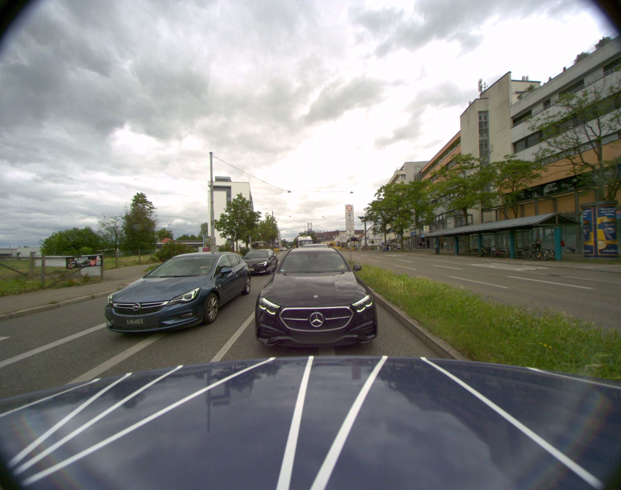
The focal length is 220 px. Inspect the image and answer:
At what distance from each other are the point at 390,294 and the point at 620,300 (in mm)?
7424

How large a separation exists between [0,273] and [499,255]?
3618 cm

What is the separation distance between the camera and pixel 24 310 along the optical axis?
6030 mm

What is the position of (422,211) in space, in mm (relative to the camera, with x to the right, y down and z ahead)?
(18633, -6017, 36788)

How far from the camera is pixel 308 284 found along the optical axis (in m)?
3.99

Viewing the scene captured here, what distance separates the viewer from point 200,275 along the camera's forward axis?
517cm

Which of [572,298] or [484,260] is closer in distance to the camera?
[572,298]

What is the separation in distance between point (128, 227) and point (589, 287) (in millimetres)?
62181

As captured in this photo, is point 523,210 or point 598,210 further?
point 523,210

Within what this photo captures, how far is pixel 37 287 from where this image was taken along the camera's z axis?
26.4ft

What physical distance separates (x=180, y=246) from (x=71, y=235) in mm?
38132

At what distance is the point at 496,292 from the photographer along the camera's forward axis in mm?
7699

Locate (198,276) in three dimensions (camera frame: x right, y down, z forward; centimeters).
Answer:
(-270, 70, 522)

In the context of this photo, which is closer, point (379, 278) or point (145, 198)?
point (379, 278)

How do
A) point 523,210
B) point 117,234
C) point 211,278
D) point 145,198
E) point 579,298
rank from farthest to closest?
point 145,198, point 117,234, point 523,210, point 579,298, point 211,278

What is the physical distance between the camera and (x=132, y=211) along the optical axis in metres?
45.8

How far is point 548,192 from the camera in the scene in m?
27.8

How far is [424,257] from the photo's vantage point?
27072 mm

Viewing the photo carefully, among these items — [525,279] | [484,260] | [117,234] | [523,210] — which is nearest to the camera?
[525,279]

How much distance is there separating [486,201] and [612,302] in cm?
2147

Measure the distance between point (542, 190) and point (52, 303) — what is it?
41.4 meters

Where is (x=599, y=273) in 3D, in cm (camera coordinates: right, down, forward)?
(1606, 143, 1217)

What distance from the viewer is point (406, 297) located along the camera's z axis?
5.15 meters
